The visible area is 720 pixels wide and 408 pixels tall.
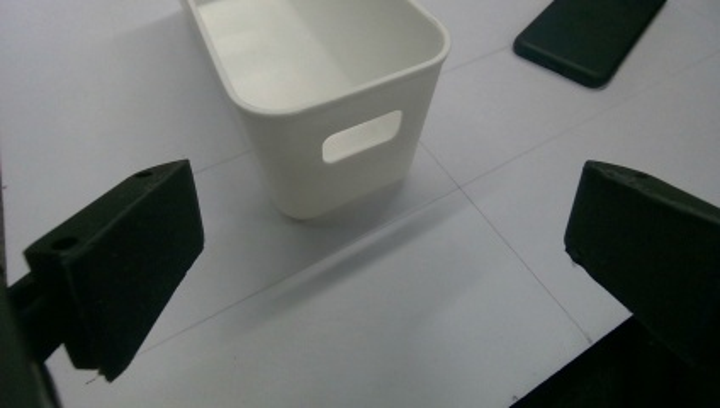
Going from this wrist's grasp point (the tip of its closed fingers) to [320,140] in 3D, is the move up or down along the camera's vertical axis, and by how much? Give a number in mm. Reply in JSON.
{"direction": "up", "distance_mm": 22}

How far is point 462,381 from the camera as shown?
17.3 centimetres

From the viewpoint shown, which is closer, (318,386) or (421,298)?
(318,386)

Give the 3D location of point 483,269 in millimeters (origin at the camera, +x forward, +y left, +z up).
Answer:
(203, -68, -36)

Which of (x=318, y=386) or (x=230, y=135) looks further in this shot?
(x=230, y=135)

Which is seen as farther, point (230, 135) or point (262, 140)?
point (230, 135)

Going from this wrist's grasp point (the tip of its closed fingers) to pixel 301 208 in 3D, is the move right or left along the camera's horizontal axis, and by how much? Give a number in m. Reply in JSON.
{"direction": "left", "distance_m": 0.037}

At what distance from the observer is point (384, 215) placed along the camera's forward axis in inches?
8.65

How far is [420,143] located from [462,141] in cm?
2.9

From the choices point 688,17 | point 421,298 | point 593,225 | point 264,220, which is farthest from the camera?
point 688,17

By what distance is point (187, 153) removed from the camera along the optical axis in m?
0.24

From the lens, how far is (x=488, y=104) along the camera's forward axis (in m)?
0.27

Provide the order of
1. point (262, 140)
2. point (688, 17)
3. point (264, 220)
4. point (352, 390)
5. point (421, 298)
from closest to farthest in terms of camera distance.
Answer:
point (262, 140) < point (352, 390) < point (421, 298) < point (264, 220) < point (688, 17)

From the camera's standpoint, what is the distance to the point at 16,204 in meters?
0.22

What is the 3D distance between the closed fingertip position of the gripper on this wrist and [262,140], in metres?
0.07

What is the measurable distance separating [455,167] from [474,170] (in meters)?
0.01

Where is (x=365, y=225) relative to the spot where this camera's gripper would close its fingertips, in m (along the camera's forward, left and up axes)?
(0.108, 0.001, -0.017)

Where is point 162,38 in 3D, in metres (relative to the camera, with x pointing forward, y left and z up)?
(0.308, 0.167, 0.140)

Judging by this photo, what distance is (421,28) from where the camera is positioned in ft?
0.56

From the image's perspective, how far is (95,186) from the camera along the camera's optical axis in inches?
8.97

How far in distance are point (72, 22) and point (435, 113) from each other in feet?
1.05

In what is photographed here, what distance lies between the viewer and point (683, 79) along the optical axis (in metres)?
0.29

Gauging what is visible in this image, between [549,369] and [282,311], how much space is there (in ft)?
0.44

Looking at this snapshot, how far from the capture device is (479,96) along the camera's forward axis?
10.78 inches

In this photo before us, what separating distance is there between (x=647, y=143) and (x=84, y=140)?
0.39m

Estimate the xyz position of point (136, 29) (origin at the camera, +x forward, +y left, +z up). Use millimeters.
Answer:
(314, 192, 150)

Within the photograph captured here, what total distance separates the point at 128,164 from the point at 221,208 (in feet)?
0.24
